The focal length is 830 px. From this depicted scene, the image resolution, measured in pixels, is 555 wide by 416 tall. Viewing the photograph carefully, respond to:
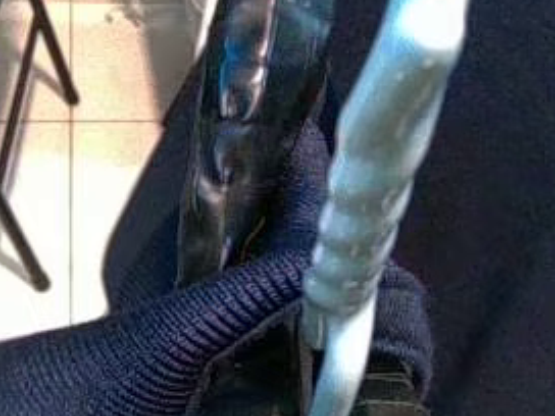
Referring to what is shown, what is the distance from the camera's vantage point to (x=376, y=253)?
0.077 meters

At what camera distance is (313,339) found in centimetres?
7.8

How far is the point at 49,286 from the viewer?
102.9 cm

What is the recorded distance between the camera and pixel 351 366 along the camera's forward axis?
75mm

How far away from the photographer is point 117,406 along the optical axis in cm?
9.9
